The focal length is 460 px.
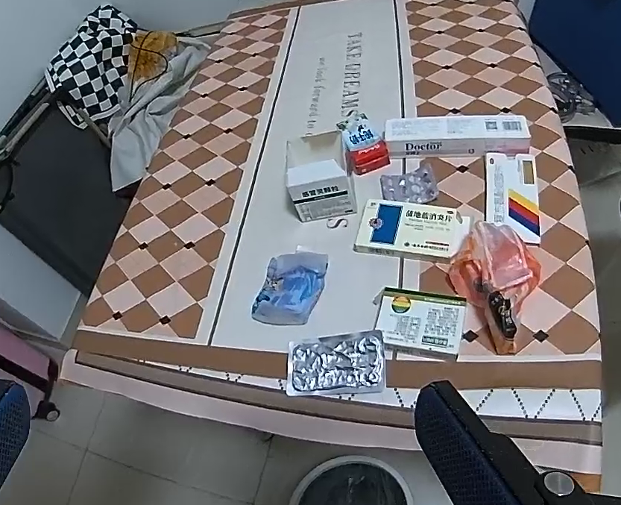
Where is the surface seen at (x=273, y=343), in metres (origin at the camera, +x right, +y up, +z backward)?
(-0.042, -0.107, -0.537)

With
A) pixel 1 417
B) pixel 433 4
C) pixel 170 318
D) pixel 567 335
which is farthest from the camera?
pixel 433 4

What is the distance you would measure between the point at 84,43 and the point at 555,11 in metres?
1.419

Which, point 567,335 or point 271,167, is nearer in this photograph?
point 567,335

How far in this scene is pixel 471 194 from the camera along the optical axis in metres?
0.586

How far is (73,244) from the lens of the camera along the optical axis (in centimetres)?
129.6

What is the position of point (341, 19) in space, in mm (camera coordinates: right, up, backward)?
(84, 502, -912)

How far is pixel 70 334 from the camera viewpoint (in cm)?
145.5

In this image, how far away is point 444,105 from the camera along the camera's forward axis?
2.253 feet

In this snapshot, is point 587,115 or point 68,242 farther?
point 68,242

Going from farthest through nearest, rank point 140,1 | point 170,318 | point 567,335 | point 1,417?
point 140,1 → point 170,318 → point 567,335 → point 1,417

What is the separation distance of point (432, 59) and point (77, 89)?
103.3cm

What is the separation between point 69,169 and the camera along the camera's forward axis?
123.7 cm

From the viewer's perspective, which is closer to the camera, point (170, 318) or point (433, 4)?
point (170, 318)

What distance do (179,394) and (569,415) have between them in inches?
17.77

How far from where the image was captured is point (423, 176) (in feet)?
2.026

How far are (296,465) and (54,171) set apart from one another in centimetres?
107.7

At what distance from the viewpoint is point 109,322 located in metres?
0.610

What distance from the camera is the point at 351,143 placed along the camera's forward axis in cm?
64.1

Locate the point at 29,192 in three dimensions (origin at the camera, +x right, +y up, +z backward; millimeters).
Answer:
(-797, 177, -1138)

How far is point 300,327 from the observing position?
53.9cm

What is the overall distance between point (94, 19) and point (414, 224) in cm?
134.5

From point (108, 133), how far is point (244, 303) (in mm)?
1025
